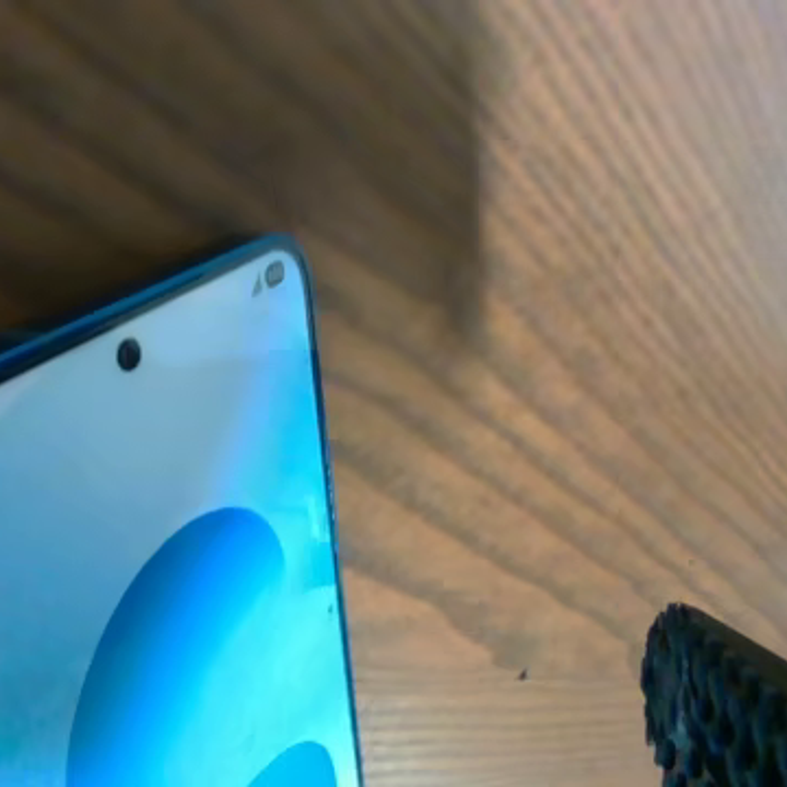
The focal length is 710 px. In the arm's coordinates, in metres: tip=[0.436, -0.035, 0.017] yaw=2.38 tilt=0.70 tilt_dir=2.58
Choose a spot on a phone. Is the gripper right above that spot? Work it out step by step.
Phone: pixel (25, 600)
Where the gripper would land: (270, 590)
Error right in the picture: about -0.036 m
Error up in the picture: about 0.017 m
Picture right, in the arm's axes = (cos(yaw), sin(yaw)) = (cos(2.38), sin(2.38)) = (-0.724, 0.690)
Picture up, in the arm's axes = (-sin(yaw), cos(yaw)) = (-0.690, -0.724)
Move = error right * picture right + error up * picture up = -0.036 * (-0.724, 0.690) + 0.017 * (-0.690, -0.724) = (0.014, -0.037) m
Target = tip + move = (0.436, -0.035) + (0.014, -0.037) = (0.450, -0.072) m
Distance to move = sqrt(0.014^2 + (-0.037)^2) = 0.040 m
Lined up (within 0.02 m)? 0.040 >= 0.02, so no
